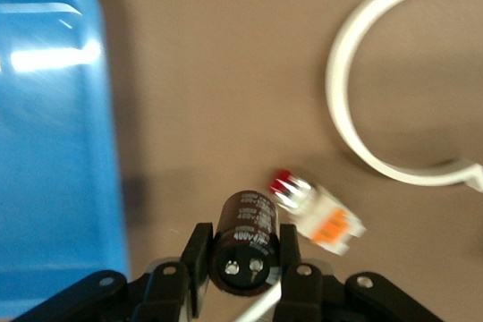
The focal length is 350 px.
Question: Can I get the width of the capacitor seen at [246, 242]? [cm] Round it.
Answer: 3 cm

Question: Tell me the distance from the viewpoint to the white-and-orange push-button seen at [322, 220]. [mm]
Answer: 272 mm

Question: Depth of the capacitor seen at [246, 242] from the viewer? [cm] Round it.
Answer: 13 cm

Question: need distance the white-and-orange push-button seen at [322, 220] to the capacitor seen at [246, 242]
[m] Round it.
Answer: 0.15 m

